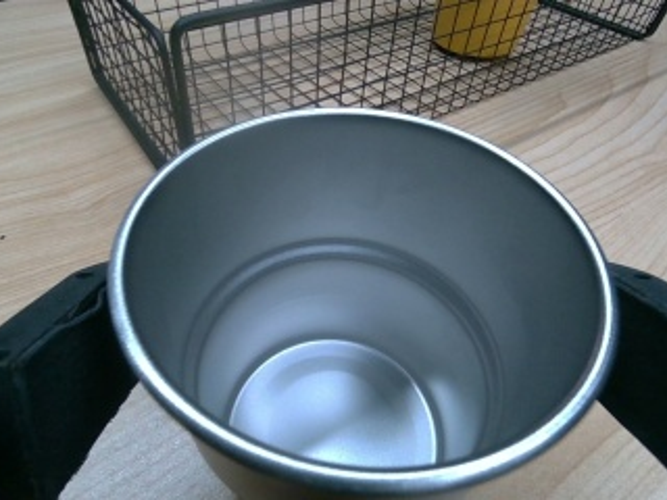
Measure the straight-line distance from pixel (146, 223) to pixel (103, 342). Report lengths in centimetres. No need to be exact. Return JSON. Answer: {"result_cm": 2}
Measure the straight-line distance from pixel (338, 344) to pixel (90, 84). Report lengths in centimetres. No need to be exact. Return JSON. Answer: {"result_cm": 24}
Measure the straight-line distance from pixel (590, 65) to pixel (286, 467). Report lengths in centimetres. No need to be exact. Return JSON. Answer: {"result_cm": 36}
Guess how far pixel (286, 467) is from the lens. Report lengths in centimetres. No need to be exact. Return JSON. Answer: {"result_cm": 4}
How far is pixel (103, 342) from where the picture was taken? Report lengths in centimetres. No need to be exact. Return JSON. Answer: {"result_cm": 7}
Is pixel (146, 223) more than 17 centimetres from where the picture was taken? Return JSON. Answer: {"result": false}
